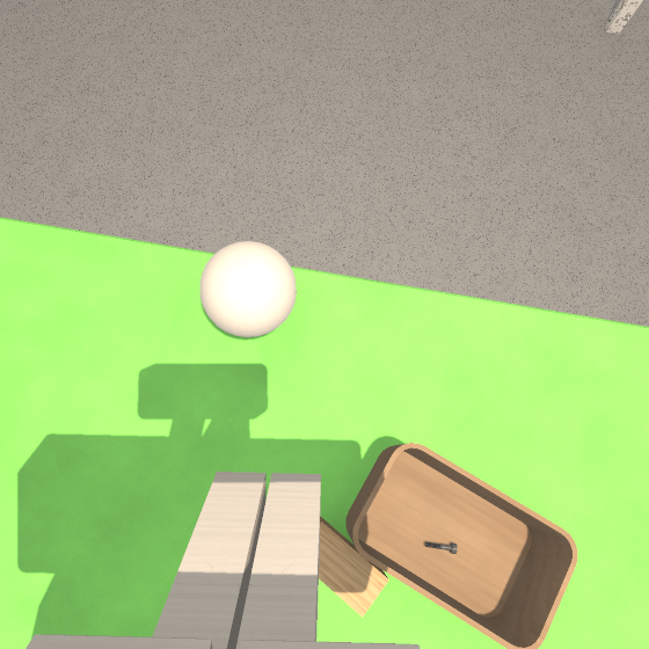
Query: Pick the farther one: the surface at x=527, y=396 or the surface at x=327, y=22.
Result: The surface at x=327, y=22
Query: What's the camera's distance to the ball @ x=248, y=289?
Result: Roughly 280mm
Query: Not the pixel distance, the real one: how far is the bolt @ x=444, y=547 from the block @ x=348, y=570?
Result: Roughly 60mm
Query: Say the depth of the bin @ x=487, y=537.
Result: Roughly 300mm
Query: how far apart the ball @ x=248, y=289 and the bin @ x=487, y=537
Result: Roughly 197mm
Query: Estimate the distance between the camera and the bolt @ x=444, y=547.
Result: Roughly 294mm
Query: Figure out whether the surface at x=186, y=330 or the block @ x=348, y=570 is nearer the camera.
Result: The block @ x=348, y=570
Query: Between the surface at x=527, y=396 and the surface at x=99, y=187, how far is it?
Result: Roughly 1267mm
